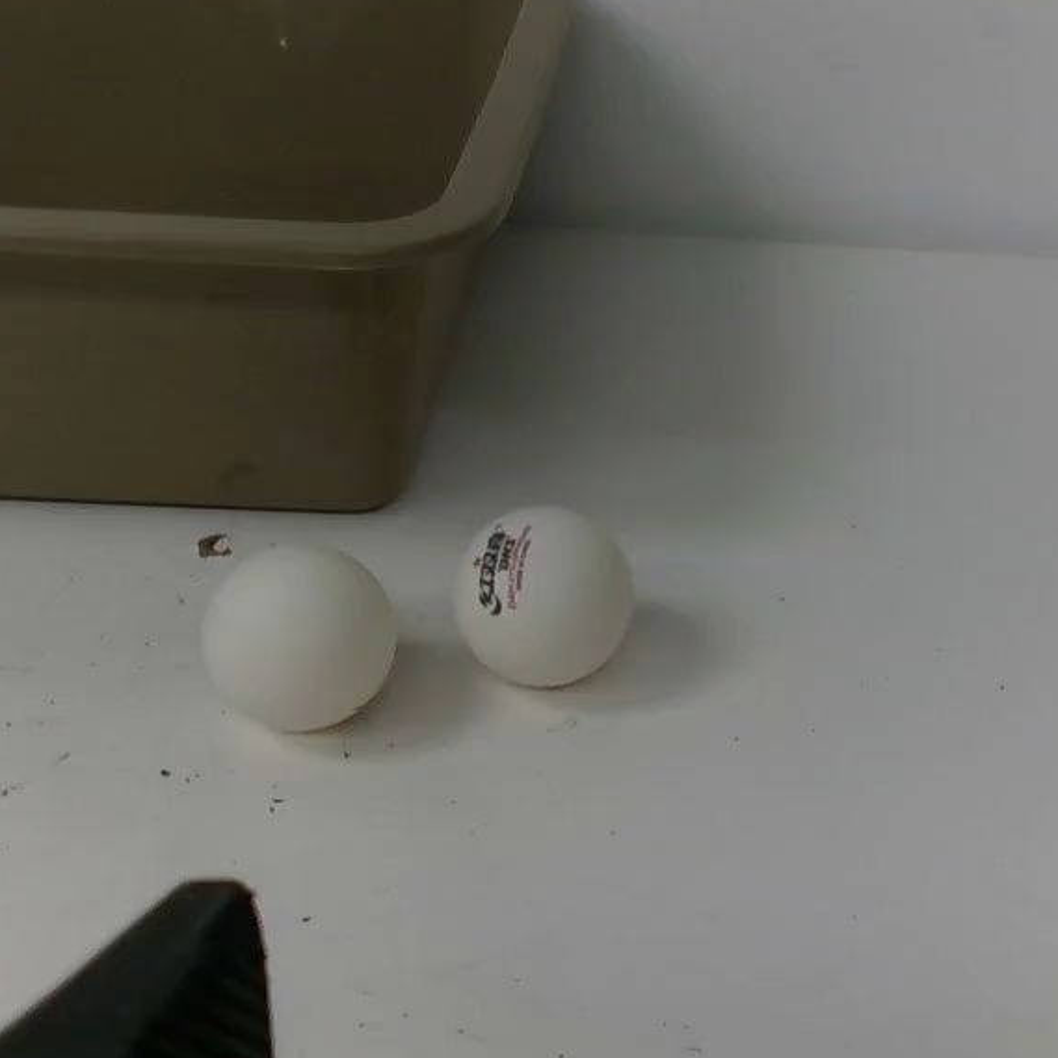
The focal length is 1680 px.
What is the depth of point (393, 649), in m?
0.366
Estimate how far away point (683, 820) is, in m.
0.354
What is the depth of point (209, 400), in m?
0.398
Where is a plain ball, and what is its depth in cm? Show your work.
Position in the image: (302, 618)
Opposite edges: (203, 638), (396, 638)
Apparent size = 396 − 203 = 193 px
True size ≈ 4.0 cm
Distance from the camera = focal length × true size / apparent size = 1680 × 4.0 / 193 = 34.8 cm
